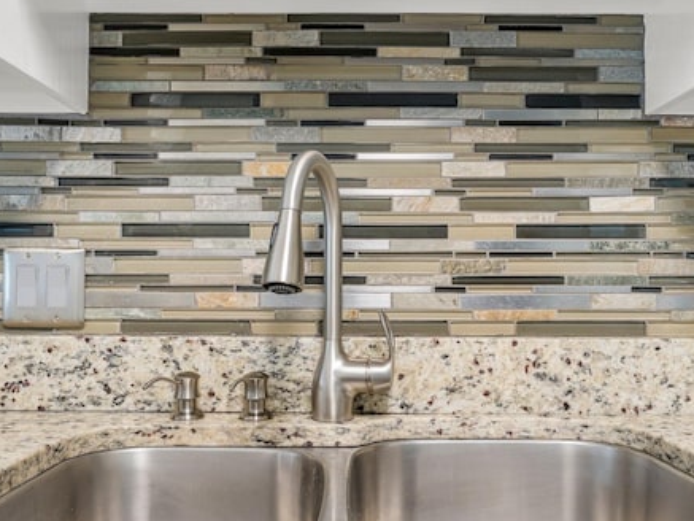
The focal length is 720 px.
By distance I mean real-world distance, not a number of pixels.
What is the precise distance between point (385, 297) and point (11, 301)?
0.62 meters

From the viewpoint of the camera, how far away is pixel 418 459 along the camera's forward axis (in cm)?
109

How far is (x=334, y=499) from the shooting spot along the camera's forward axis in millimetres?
957

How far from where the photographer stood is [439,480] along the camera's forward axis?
3.55 ft

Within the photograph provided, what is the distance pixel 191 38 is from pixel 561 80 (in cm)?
62

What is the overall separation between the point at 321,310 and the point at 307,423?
200mm

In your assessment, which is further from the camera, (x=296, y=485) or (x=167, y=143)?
(x=167, y=143)

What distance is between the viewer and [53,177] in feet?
3.99

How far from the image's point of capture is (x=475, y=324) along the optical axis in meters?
1.20

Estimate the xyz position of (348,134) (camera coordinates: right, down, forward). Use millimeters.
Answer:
(3, -211, 1216)

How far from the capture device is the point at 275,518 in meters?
1.03

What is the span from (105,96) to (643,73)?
2.94 feet

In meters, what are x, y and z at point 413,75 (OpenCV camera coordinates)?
(0.11, -0.31, 1.22)

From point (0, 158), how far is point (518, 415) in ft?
3.13

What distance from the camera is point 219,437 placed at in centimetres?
106

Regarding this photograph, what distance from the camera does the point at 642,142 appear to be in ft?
3.97

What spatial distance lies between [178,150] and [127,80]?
0.14m

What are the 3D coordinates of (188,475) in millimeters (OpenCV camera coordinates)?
(-233, 316, 1048)

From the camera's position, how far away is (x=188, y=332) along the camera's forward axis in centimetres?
121
